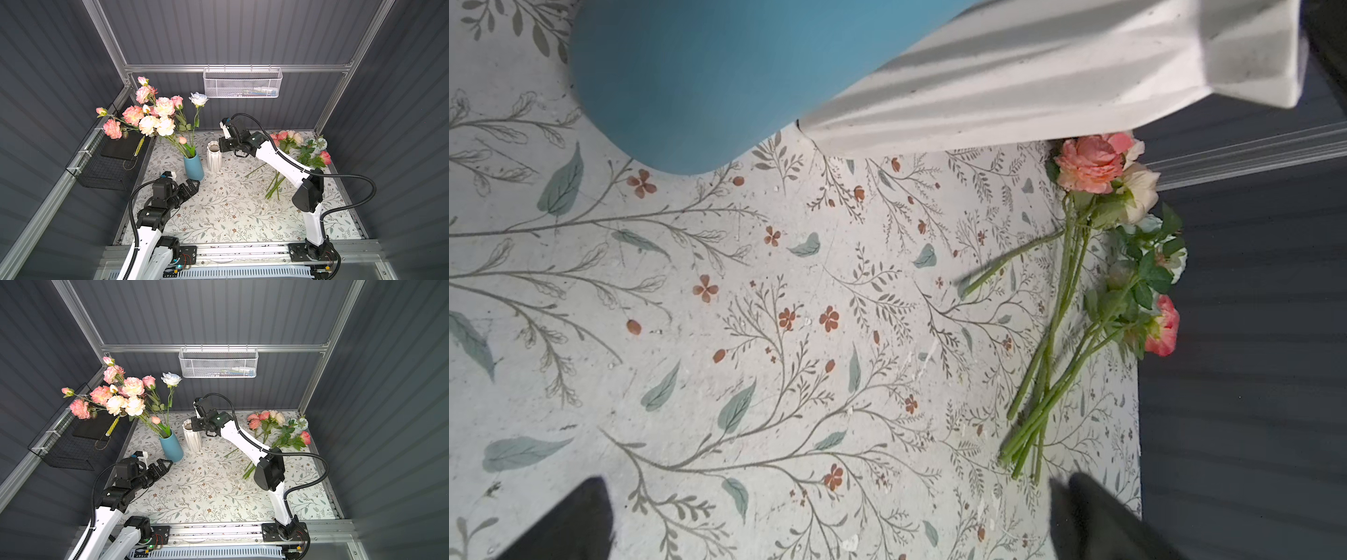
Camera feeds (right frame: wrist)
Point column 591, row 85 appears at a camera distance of 18 cm.
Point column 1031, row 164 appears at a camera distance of 58 cm.
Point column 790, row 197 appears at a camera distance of 29 cm.
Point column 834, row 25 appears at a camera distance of 13 cm.
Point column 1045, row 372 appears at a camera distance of 54 cm.
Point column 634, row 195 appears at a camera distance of 22 cm.
